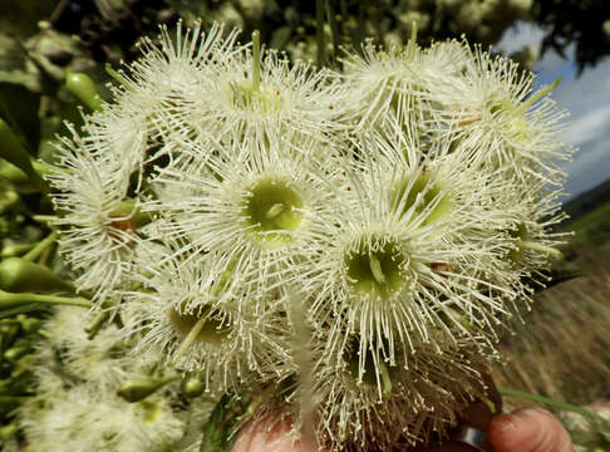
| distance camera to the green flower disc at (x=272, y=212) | 11.7 centimeters. |
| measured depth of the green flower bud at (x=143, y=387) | 14.5 centimeters. |
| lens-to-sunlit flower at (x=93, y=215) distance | 13.1 centimeters. |
